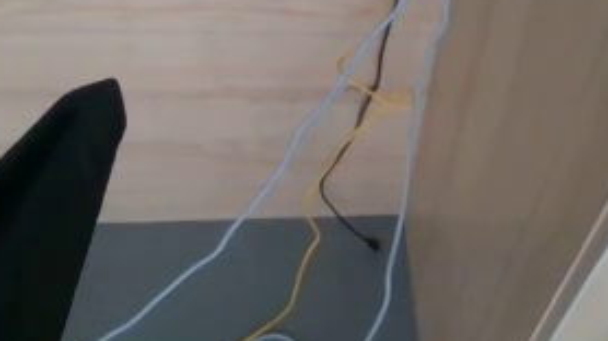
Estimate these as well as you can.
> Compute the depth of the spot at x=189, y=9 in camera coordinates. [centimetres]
90.8 centimetres
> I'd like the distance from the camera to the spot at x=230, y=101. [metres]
1.039 metres
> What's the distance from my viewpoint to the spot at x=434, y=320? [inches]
39.7 inches
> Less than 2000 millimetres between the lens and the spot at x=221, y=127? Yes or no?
yes
